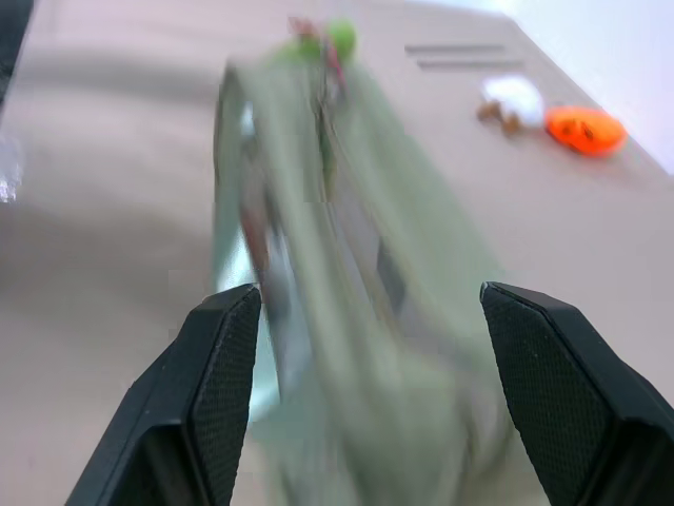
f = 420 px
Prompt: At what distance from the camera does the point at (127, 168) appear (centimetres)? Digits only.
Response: 34.1

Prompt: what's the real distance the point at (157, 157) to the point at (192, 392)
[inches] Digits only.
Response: 13.2

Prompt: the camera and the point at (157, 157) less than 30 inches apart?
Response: Yes

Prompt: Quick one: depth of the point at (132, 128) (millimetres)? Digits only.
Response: 373

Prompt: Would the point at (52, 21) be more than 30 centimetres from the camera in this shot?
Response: Yes

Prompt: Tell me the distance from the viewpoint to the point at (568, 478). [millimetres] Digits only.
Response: 68

